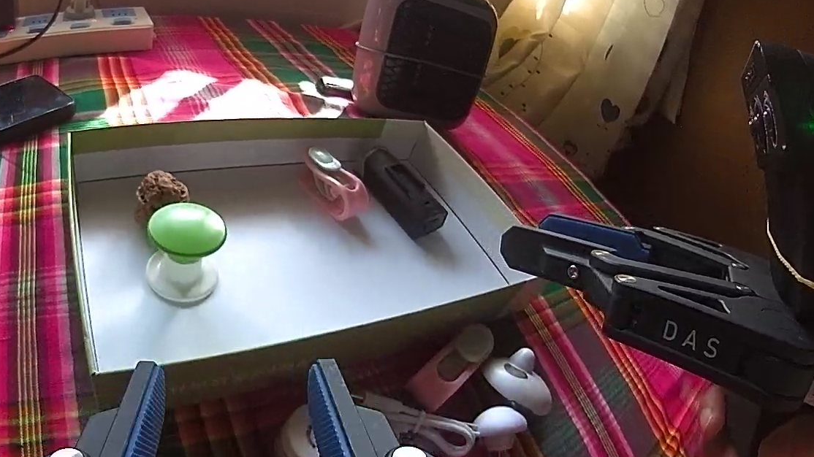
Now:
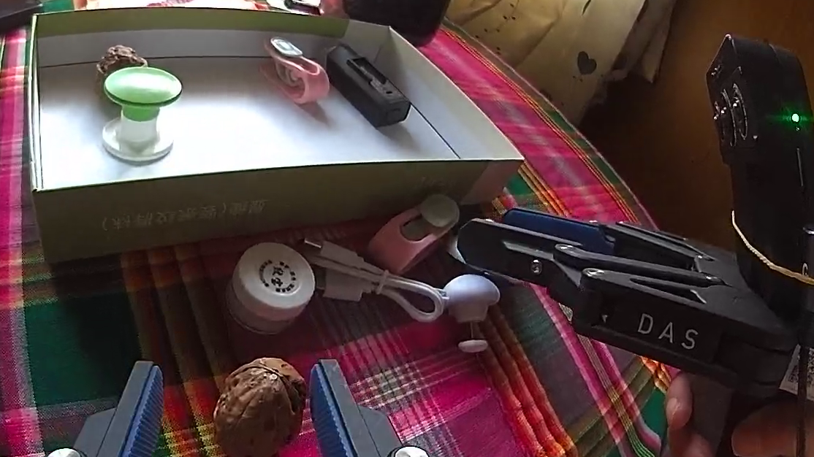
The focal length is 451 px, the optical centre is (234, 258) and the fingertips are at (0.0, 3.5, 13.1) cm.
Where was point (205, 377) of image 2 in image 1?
out of view
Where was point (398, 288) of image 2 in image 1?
[433, 428]
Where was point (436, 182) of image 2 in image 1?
[471, 313]
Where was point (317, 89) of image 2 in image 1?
[356, 205]
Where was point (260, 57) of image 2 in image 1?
[297, 164]
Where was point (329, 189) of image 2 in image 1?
[371, 338]
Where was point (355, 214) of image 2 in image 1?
[395, 349]
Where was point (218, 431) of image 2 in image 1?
out of view
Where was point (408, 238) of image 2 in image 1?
[444, 378]
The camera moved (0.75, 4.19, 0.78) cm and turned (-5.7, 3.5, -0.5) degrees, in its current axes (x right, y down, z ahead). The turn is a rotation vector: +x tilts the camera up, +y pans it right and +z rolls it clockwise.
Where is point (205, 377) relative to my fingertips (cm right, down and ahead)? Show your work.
In image 1: out of view, so can't triangulate
Depth ≈ 14.1 cm
Right of the camera = (x - centre x) * depth / focal length = (205 - 234) * 14.1 / 451 = -0.9 cm
Down from the camera = (y - centre y) * depth / focal length = (377 - 258) * 14.1 / 451 = 3.7 cm
Offset = (right, down, depth) - fingertips = (-0.9, 3.7, 14.1) - (0.0, 3.5, 13.1) = (-0.9, 0.2, 1.0) cm
Would the fingertips close on that exact spot? maybe
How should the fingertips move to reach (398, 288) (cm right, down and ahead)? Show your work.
In image 1: (433, 428)
Lens distortion: too large to triangulate
Depth ≈ 16.9 cm
Right of the camera ≈ 6.5 cm
Down from the camera ≈ 1.2 cm
Offset = (right, down, depth) - fingertips = (6.5, 1.2, 16.9) - (0.0, 3.5, 13.1) = (6.5, -2.3, 3.8) cm
Would the fingertips close on that exact spot? no
